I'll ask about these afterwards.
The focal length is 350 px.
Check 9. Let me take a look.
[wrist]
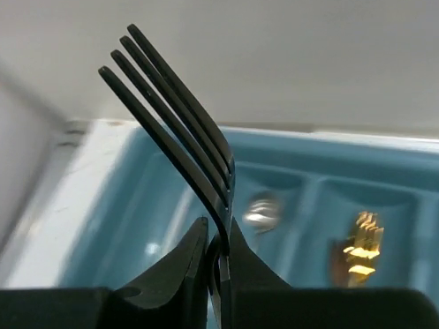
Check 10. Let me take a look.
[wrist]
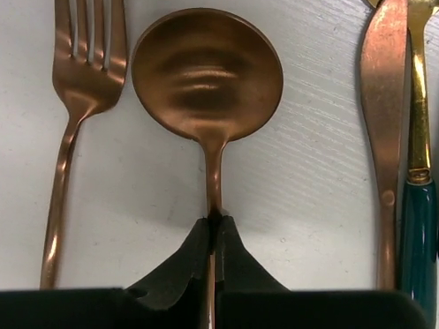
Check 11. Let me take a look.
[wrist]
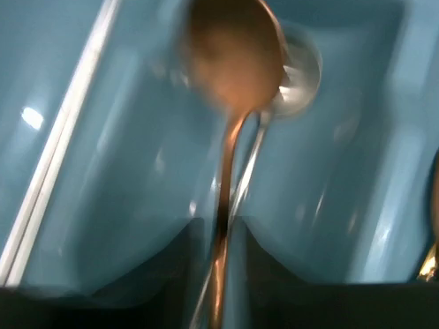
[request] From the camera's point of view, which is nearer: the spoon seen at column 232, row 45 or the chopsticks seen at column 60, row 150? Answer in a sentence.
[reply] The spoon is closest.
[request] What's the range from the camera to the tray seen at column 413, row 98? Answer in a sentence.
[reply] The depth is 6.0 in.
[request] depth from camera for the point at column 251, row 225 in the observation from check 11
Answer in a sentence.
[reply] I'd estimate 7.8 in.
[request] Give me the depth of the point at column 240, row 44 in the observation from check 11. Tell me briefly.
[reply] 5.3 in from the camera.
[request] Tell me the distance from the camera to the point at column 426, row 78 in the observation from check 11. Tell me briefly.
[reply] About 6.3 in from the camera.
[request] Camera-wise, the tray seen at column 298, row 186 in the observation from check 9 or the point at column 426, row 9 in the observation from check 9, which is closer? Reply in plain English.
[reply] The point at column 426, row 9 in the observation from check 9.
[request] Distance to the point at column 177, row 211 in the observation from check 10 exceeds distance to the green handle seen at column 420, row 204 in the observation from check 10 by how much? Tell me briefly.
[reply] By about 0.9 in.
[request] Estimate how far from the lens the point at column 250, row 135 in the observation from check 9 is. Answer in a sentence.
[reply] It's about 16.7 in away.
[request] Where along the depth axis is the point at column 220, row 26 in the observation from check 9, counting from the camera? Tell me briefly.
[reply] 14.7 in or so.
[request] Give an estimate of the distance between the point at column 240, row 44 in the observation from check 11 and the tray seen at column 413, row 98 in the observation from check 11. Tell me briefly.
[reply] Around 3.2 in.
